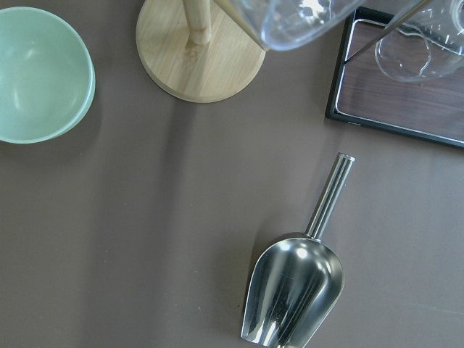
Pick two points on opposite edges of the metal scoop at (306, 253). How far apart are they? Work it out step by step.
Physical span: about 7.7 cm
Edge pixels: (281, 238), (343, 275)
Span in the image = sqrt((343 - 281)^2 + (275 - 238)^2) = 72 px
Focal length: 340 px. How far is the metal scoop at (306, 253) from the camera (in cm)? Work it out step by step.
Depth = focal length * physical span / span in the image = 340 * 7.7 / 72 = 36.4 cm
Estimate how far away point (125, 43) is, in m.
0.39
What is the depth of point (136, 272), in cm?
38.7
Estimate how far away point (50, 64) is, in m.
0.37
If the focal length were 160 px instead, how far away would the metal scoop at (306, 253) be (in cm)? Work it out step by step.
Depth = focal length * physical span / span in the image = 160 * 7.7 / 72 = 17.1 cm
